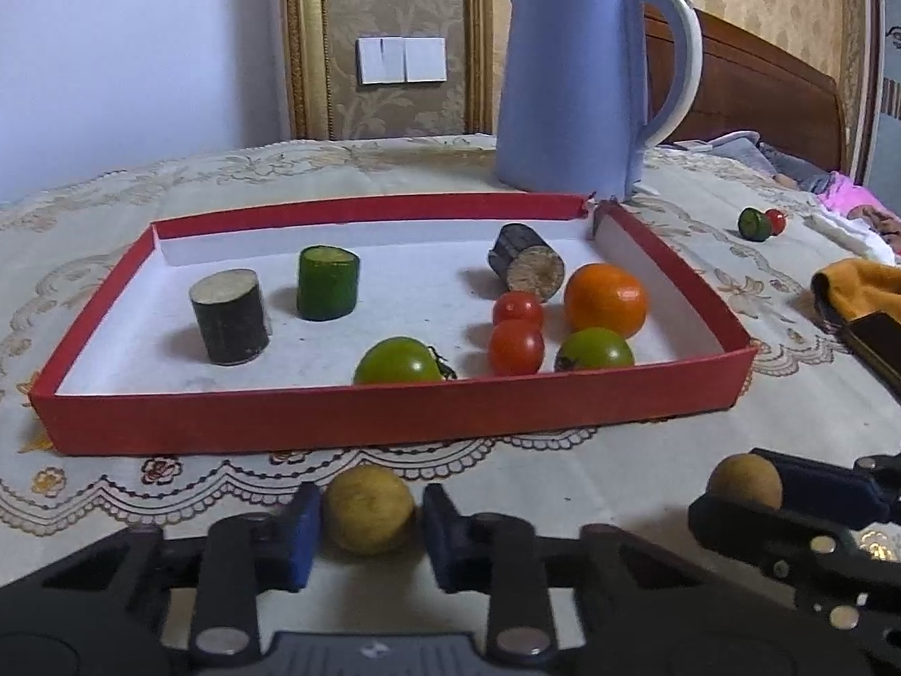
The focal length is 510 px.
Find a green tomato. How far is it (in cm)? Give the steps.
Position in the image: (389, 361)
Edge pixels: (360, 361), (434, 358)
Size in pixels = sqrt((434 - 360)^2 + (361 - 358)^2) = 74 px
Physical size: about 2.8 cm
Depth = focal length * physical size / size in pixels = 510 * 2.8 / 74 = 19.3 cm
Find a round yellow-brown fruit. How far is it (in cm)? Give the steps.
Position in the image: (366, 504)
Edge pixels: (369, 465), (369, 555)
Size in pixels = 555 - 465 = 90 px
Physical size: about 2.8 cm
Depth = focal length * physical size / size in pixels = 510 * 2.8 / 90 = 15.9 cm
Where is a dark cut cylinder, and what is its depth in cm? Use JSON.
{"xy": [229, 308], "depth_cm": 21.8}
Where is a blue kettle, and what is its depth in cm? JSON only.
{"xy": [577, 131], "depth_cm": 39.3}
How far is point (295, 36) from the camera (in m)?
0.724
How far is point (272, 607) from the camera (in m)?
0.142
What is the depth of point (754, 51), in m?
1.053
